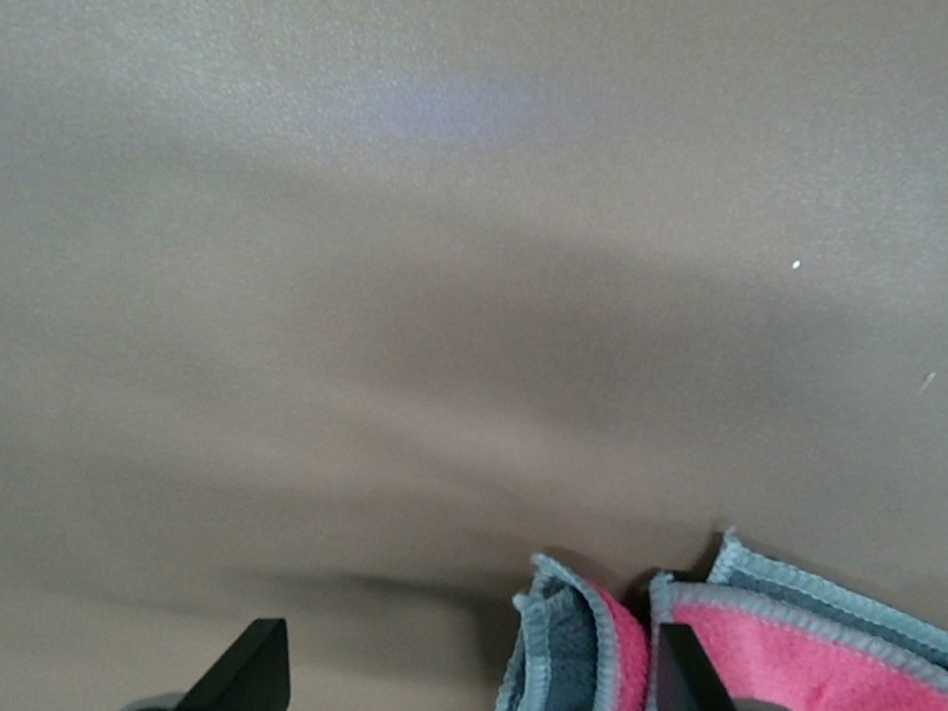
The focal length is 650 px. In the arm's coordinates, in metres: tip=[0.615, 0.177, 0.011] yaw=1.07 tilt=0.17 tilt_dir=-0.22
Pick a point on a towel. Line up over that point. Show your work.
Towel: at (820, 681)
Going straight down, the gripper lands at: (479, 599)
Gap right in the picture ≈ 0.098 m
Gap up in the picture ≈ -0.029 m
Picture right, in the arm's axes = (cos(yaw), sin(yaw)) = (cos(1.07), sin(1.07)) = (0.480, 0.877)
Picture up, in the arm's axes = (-sin(yaw), cos(yaw)) = (-0.877, 0.480)
Move = gap right × picture right + gap up × picture up = 0.098 × (0.480, 0.877) + (-0.029) × (-0.877, 0.480) = (0.072, 0.072) m
New position = tip + move = (0.615, 0.177) + (0.072, 0.072) = (0.687, 0.249) m
Distance to move = √(0.072² + 0.072²) = 0.102 m
Lined up already (within 0.02 m)? 0.102 ≥ 0.02, so no
